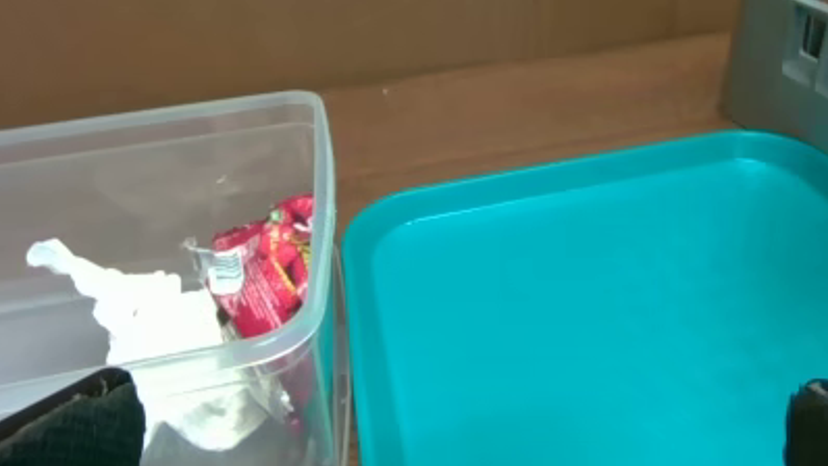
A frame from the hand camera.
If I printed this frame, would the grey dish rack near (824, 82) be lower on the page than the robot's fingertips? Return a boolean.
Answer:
False
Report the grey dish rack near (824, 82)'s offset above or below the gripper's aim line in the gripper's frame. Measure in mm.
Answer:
Down: 63 mm
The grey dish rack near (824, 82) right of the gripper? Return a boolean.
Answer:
True
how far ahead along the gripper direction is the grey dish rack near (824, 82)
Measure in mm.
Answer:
326 mm
